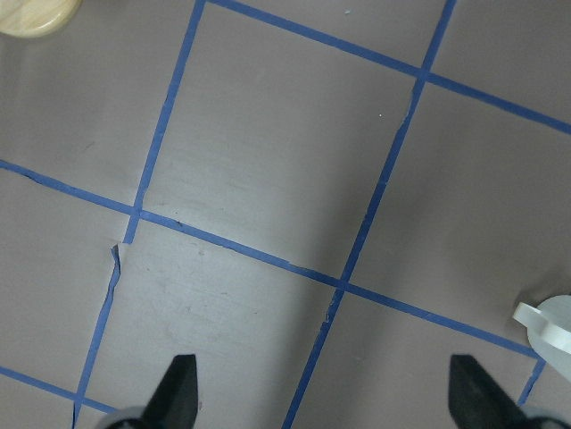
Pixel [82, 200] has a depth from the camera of 17.9 inches.
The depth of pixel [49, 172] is 17.8 inches.
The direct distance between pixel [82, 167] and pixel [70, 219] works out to 2.4 inches.
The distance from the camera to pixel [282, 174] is 17.5 inches.
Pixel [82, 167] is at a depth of 17.7 inches.
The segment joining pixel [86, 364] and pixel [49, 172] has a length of 8.8 inches.
